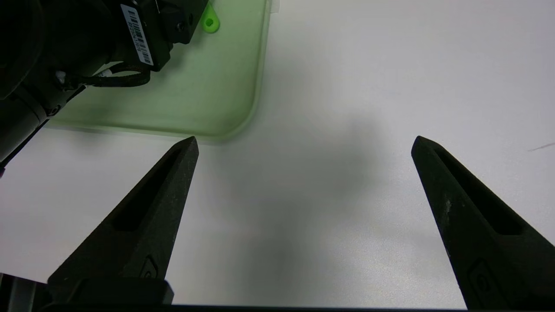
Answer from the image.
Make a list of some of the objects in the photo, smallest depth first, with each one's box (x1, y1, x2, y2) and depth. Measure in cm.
bright green plastic object: [201, 2, 220, 33], 22.9 cm
green tray: [51, 0, 271, 140], 23.2 cm

